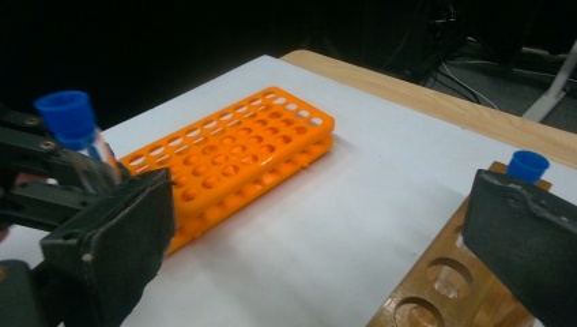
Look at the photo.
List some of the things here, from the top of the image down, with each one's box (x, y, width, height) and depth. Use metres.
orange test tube rack: [120, 87, 215, 168], 0.313 m
wooden test tube rack: [367, 198, 168, 129], 0.158 m

